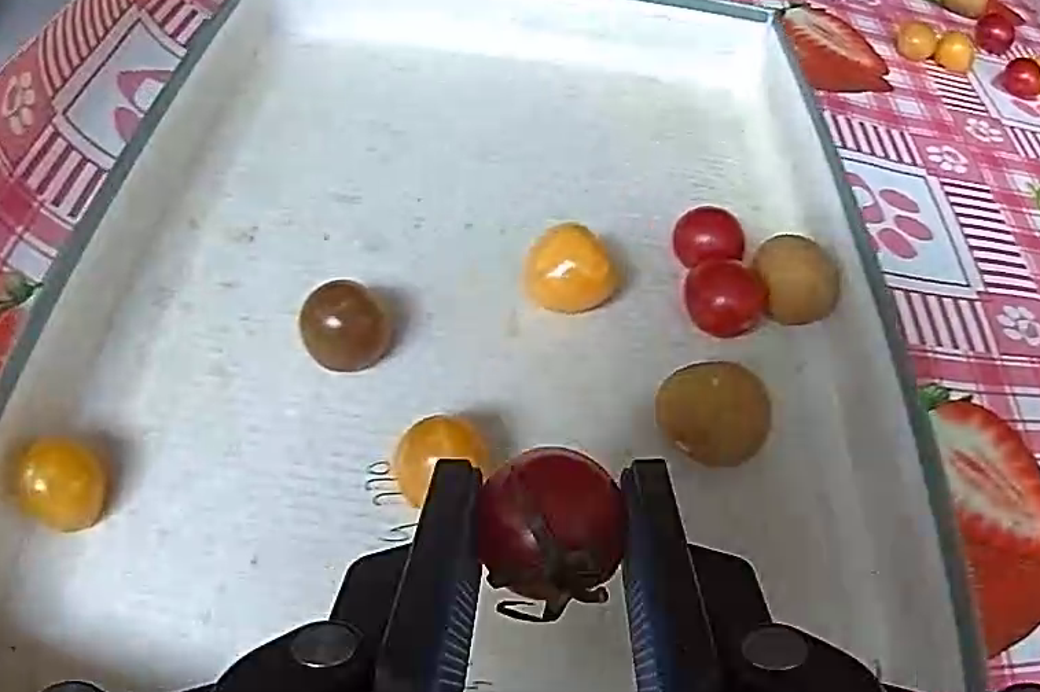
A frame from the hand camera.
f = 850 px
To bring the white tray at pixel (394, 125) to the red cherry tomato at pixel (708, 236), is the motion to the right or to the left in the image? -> right
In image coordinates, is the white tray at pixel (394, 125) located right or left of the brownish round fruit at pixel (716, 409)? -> left
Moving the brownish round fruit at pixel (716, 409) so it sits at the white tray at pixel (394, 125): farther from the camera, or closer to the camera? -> farther
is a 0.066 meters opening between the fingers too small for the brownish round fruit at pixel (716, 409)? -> no
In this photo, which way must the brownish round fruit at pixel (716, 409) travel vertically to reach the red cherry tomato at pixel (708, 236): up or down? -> up
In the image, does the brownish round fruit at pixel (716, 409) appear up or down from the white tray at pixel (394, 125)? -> down
